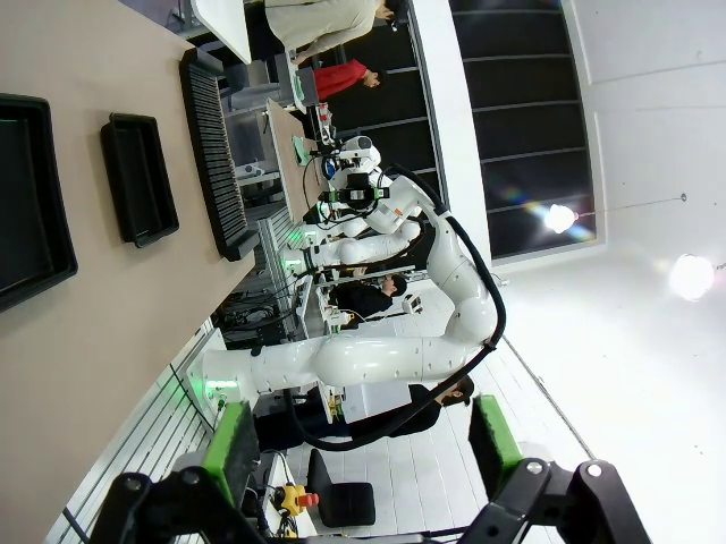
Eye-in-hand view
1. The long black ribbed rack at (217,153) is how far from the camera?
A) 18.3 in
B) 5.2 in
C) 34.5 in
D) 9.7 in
C
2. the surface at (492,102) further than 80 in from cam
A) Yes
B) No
A
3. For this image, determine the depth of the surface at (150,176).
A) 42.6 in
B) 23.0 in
B
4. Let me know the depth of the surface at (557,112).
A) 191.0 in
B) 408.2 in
A
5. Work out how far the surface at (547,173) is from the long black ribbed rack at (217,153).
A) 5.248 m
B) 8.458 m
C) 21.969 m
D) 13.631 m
A
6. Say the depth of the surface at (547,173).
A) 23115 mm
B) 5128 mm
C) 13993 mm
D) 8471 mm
B
